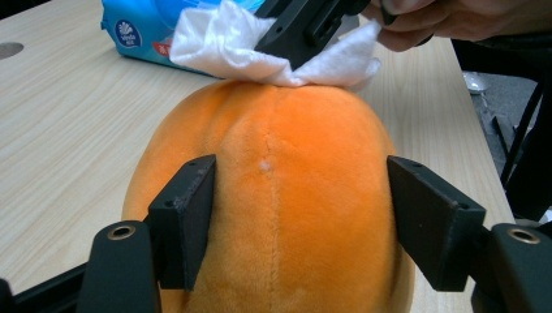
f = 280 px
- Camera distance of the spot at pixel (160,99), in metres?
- Around 0.263 metres.
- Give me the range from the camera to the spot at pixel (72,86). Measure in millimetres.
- Roughly 277 millimetres.
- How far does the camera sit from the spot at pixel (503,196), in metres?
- Around 0.192 metres.
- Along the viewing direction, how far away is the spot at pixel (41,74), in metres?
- 0.292 metres from the camera.
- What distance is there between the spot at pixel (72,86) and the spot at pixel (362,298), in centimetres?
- ~32.2 centimetres
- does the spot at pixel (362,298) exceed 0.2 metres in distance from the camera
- no
